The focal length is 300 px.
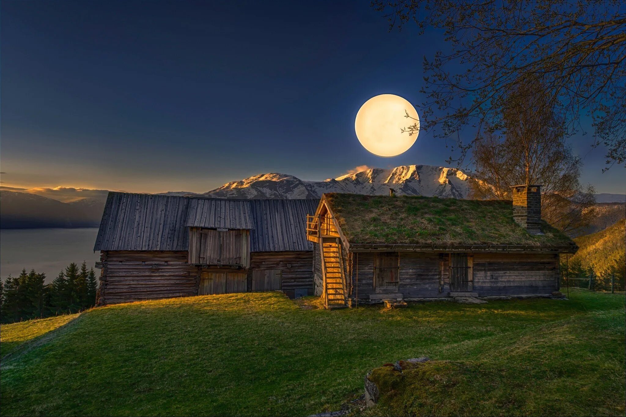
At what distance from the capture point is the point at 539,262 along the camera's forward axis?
18.6m

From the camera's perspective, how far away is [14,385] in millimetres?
7898

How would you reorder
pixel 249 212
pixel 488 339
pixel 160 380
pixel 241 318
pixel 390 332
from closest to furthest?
pixel 160 380 < pixel 488 339 < pixel 390 332 < pixel 241 318 < pixel 249 212

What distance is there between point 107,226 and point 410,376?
26.1 meters

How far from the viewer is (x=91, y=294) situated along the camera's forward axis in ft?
143

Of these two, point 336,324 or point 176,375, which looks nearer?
point 176,375

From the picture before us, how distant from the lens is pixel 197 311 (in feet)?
52.3

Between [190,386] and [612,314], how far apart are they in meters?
12.5

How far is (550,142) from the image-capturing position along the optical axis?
24.7m

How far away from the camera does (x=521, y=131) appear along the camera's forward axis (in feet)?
63.2

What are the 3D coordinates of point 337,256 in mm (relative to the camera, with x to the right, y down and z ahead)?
(1603, 3127, 19797)

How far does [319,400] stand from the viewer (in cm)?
682

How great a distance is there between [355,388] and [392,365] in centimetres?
129

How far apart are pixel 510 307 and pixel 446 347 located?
8958mm

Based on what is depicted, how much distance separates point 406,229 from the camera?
58.5ft

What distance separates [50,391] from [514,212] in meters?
24.0

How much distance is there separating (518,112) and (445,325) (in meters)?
9.19

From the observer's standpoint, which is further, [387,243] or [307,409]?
[387,243]

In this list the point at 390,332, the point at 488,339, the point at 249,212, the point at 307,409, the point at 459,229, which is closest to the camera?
the point at 307,409

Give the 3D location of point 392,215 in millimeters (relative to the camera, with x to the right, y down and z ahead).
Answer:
(5018, 427, 19297)

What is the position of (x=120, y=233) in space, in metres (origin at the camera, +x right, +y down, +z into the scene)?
(-15.38, 1.98, 24.33)

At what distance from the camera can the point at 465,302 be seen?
17266mm

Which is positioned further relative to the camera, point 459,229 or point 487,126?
point 459,229
